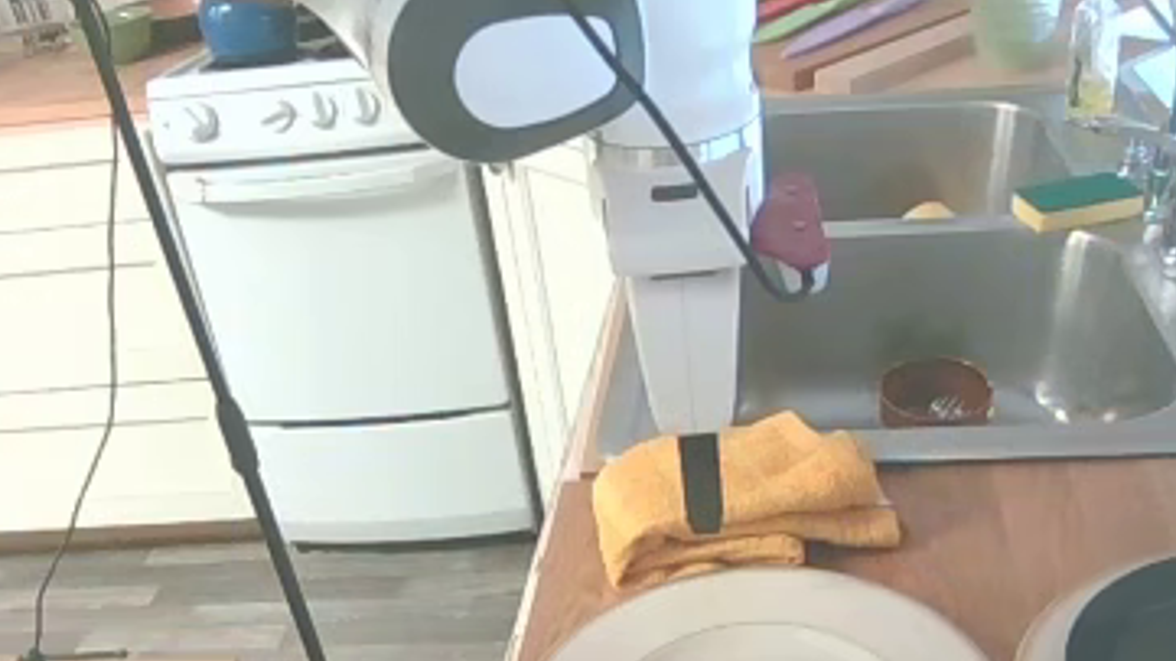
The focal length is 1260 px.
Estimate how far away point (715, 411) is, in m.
0.592
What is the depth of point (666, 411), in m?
0.593
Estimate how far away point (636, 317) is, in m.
0.574
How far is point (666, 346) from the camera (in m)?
0.577
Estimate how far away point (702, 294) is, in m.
0.572
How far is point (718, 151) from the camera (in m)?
0.584
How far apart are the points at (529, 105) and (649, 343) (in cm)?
11.8
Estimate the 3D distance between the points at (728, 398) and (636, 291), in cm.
6.6
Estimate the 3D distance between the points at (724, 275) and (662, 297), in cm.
3.0
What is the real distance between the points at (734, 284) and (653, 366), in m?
0.053
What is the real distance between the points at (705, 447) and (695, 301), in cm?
10.6
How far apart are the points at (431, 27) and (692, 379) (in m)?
0.190
